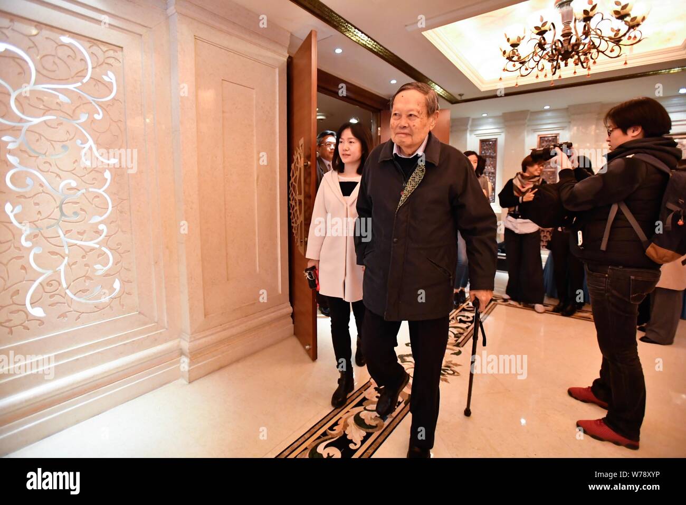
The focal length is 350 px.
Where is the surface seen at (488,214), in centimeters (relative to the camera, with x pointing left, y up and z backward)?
(-56, 14, -133)

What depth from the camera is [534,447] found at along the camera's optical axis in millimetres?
1629

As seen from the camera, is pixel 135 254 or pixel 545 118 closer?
pixel 135 254

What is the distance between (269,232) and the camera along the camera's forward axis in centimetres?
277

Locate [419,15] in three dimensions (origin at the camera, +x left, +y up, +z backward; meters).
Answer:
(-0.61, 1.88, -2.73)

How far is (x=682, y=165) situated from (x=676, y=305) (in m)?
1.18

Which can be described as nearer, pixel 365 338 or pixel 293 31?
pixel 365 338

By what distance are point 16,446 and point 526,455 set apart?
7.83 ft

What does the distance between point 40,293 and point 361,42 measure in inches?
118

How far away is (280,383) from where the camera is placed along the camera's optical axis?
2.21m

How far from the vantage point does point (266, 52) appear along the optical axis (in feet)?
8.50

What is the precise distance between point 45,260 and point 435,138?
1934mm

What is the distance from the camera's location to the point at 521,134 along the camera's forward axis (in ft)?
21.0

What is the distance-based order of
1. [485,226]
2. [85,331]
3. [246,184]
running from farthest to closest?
[246,184] → [85,331] → [485,226]

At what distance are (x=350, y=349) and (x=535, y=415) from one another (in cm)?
107

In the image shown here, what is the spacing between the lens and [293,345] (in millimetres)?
2793

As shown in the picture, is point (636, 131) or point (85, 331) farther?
point (85, 331)

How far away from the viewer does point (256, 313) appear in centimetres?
271

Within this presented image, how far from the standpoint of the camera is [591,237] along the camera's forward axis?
160cm

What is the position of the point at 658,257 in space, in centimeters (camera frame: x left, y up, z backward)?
(-130, -2, -142)

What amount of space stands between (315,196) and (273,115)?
847 mm

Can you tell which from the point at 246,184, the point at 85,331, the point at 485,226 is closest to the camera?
the point at 485,226

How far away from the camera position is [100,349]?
1920mm
